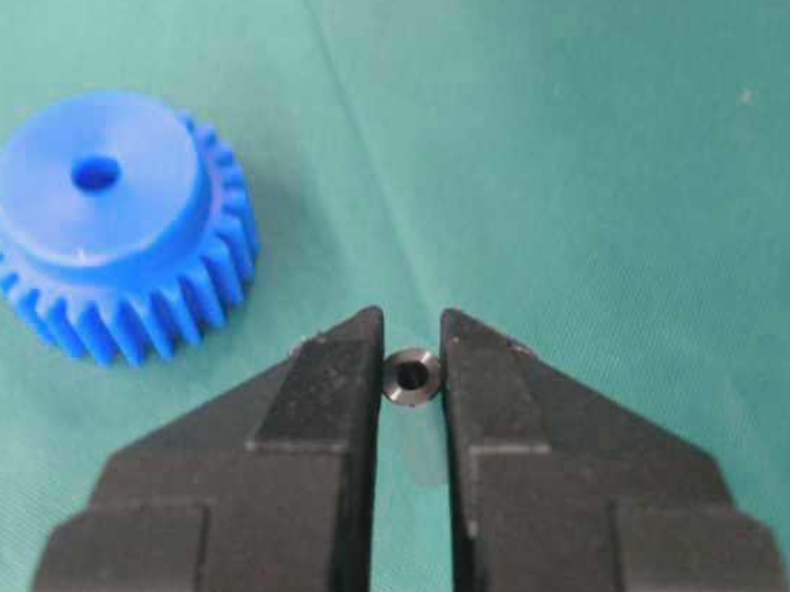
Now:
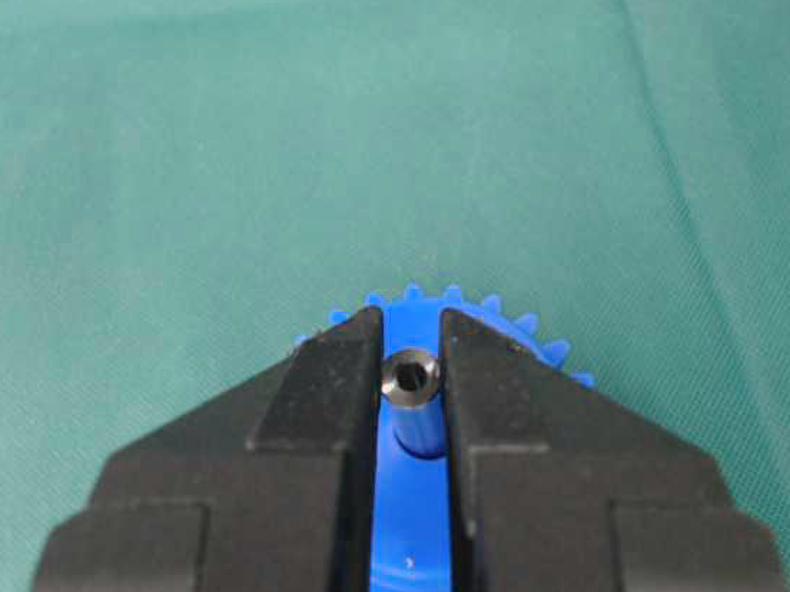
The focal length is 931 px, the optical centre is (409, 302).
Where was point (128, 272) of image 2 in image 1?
out of view
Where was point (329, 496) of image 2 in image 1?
on the gripper
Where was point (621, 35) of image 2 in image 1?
out of view
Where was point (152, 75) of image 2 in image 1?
out of view
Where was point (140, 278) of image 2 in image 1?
out of view
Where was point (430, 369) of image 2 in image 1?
moved
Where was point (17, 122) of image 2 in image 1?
out of view
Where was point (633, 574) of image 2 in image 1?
on the gripper
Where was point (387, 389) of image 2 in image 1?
moved
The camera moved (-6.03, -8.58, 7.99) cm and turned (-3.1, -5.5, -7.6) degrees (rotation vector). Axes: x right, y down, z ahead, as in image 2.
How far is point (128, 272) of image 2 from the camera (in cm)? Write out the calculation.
Match in image 1: out of view, so can't triangulate
Depth by eye ≈ 25.4 cm
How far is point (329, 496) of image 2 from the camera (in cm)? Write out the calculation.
Match in image 1: it moves with the camera, so can't triangulate
Depth by eye ≈ 9.0 cm
